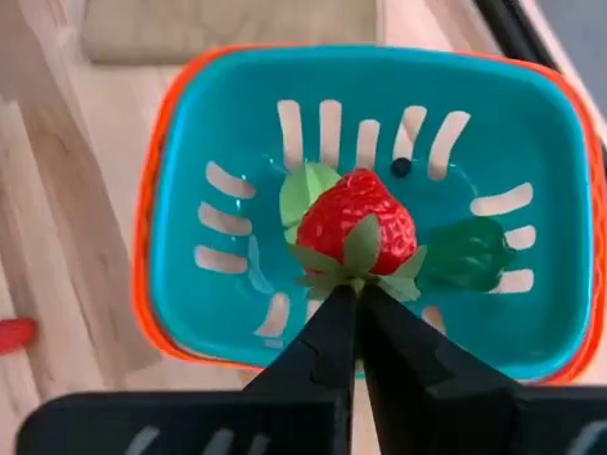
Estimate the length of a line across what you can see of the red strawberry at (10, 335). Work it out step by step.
True span ≈ 2.1 cm
Edge pixels: (9, 319), (12, 351)
Span in pixels = sqrt((12 - 9)^2 + (351 - 319)^2) = 32 px
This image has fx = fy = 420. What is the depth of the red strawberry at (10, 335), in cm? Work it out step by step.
Depth = focal length * true span / span in pixels = 420 * 2.1 / 32 = 27.6 cm
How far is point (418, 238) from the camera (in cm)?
28.8
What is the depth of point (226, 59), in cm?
21.5
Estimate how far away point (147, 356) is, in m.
0.28
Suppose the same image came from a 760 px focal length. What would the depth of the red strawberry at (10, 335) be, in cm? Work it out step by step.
Depth = focal length * true span / span in pixels = 760 * 2.1 / 32 = 49.9 cm
